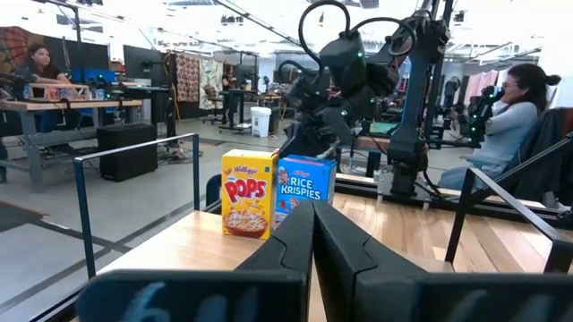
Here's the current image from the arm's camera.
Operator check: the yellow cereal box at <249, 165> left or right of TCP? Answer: That's left.
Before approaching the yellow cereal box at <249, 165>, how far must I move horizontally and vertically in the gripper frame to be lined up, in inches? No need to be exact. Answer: Go 3 in left and 3 in down.
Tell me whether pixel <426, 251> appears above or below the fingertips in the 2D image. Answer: In the 2D image, pixel <426, 251> is below the fingertips.
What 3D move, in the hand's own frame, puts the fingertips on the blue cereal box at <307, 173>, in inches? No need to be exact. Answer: Move 1 in right, 3 in down and 10 in forward.
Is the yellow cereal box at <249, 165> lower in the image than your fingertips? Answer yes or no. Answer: No.
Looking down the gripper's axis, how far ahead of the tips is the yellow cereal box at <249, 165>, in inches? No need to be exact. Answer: Roughly 11 in ahead of the tips.
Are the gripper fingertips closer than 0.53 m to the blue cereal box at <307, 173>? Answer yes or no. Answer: yes
